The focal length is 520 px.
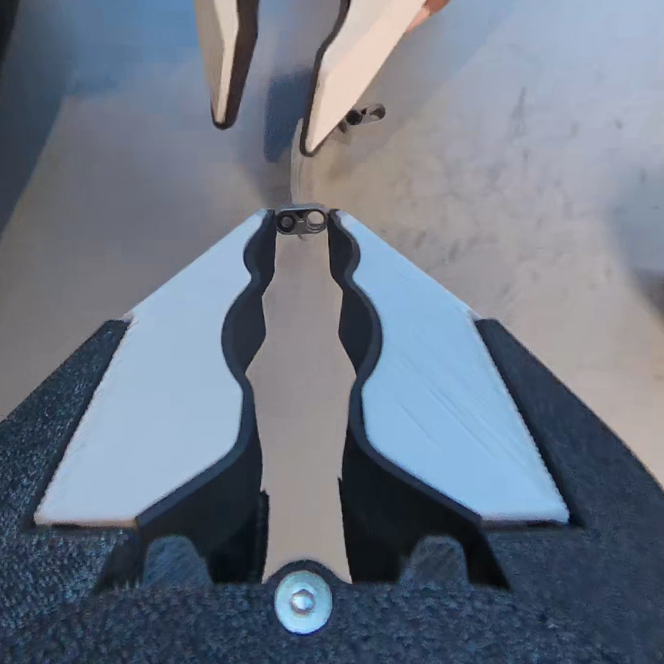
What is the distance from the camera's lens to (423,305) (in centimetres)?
10.0

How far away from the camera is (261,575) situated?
0.608 ft

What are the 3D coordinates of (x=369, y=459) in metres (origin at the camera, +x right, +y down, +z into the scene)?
(0.005, 0.017, 0.074)

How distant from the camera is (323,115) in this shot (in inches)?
5.42

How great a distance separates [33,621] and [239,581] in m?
0.138

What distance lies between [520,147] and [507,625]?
0.602 feet

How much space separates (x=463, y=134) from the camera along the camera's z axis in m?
0.197

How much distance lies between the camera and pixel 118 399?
7.9 centimetres

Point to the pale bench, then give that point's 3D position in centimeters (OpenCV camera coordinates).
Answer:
(560, 118), at (9.0, -8.6, 19.8)

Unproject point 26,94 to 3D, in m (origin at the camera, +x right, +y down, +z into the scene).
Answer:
(-0.124, -0.098, 0.194)

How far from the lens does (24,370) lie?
187mm

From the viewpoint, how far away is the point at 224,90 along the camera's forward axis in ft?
0.445

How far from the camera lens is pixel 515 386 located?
84mm
